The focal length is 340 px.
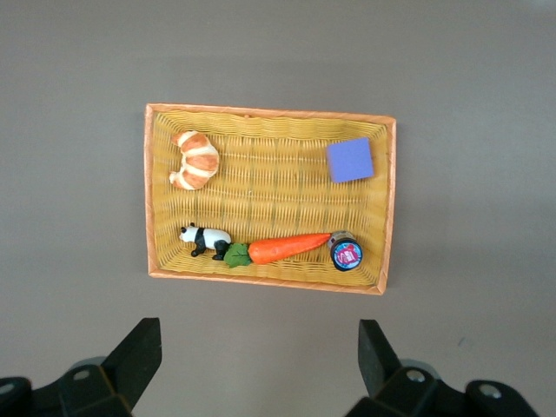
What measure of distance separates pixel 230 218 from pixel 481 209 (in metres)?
0.438

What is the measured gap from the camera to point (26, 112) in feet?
1.966

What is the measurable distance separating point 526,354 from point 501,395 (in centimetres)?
67.3

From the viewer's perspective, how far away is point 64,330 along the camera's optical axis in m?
0.643

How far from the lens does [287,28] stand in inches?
22.10

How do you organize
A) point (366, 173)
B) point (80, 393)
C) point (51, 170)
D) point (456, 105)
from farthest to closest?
point (51, 170) → point (456, 105) → point (366, 173) → point (80, 393)

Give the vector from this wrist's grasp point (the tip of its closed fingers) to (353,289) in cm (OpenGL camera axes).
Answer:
(12.7, -6.2, -37.6)

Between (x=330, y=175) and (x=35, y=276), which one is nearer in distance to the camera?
(x=330, y=175)

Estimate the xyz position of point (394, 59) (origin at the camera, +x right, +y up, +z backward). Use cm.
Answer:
(19.0, 25.5, -55.8)

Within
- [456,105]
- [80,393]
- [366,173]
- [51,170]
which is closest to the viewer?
[80,393]

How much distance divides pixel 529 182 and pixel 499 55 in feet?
0.715

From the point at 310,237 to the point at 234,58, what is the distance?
332 mm

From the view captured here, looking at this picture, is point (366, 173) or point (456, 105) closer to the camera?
point (366, 173)

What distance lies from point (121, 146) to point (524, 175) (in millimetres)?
703

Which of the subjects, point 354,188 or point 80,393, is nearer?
point 80,393

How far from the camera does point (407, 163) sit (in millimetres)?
577

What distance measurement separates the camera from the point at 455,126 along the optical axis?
1.856 feet

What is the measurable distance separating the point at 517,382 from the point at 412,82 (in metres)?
0.573

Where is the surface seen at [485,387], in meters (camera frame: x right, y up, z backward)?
(0.059, -0.051, -0.097)

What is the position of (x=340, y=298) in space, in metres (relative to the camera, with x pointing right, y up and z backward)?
(0.109, -0.156, -0.610)

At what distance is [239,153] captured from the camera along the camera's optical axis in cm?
58.9

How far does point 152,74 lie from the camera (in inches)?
22.88

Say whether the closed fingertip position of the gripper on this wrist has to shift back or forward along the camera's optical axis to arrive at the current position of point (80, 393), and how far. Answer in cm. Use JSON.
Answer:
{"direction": "back", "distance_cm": 6.9}

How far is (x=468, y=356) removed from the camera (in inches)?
24.05

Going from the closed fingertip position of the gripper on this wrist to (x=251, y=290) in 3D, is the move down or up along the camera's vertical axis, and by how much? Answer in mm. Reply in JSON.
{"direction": "down", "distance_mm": 81}

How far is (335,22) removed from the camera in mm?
557

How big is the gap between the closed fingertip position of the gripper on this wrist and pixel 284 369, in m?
0.522
